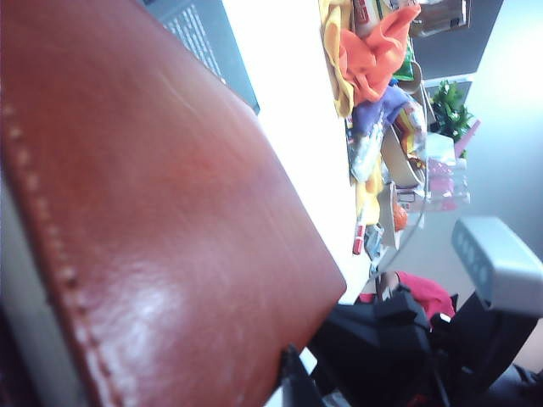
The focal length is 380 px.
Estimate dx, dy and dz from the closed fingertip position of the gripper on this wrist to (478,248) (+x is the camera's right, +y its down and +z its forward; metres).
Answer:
(0.110, -0.016, 0.100)

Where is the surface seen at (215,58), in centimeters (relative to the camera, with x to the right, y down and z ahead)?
(-4.4, -10.0, 26.4)

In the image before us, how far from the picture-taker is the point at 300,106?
1.657ft

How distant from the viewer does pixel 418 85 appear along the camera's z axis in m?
0.858

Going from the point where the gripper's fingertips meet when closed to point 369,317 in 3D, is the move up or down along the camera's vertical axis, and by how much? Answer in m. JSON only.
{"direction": "down", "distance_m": 0.031}

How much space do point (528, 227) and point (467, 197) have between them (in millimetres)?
2170

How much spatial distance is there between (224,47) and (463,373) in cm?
25.6

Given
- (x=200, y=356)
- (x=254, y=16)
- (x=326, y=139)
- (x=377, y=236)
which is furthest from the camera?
(x=377, y=236)

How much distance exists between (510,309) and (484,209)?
10.586ft

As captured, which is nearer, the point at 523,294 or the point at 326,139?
the point at 523,294

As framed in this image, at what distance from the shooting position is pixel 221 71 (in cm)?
27.0

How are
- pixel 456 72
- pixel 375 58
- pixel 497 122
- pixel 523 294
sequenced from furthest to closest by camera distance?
pixel 497 122 → pixel 456 72 → pixel 375 58 → pixel 523 294

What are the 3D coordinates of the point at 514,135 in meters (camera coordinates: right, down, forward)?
(1.685, -0.497, 2.768)

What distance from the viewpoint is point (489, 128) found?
9.132 ft

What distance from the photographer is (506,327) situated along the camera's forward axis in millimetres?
192

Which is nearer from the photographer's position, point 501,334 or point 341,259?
point 501,334

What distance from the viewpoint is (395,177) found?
865 millimetres

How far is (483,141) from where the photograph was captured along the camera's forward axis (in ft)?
9.285

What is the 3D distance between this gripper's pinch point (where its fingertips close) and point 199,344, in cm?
1.1

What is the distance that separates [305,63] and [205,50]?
299 millimetres

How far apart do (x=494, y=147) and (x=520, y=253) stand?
305.5cm

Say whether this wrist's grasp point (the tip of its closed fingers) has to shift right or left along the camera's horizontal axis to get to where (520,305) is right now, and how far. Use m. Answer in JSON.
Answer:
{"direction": "right", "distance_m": 0.119}

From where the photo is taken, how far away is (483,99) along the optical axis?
2711 millimetres

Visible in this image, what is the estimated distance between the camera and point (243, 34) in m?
0.359

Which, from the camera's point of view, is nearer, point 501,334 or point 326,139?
point 501,334

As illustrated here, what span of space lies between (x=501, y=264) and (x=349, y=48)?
0.558 m

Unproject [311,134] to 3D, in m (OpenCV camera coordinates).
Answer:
(0.047, -0.100, 0.545)
